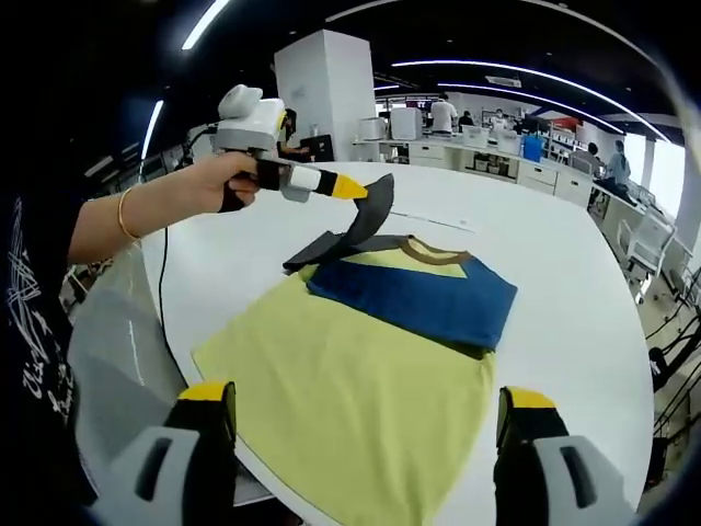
- What's the range from the camera to point <428, 236>?
A. 46.2 cm B. 86.0 cm
- A.
- between point <268, 228> and point <360, 107> which is further from camera
A. point <360, 107> B. point <268, 228>
- A.
- quick q: point <345, 252> farther from cam than point <312, 87>?
A. Yes B. No
- B.
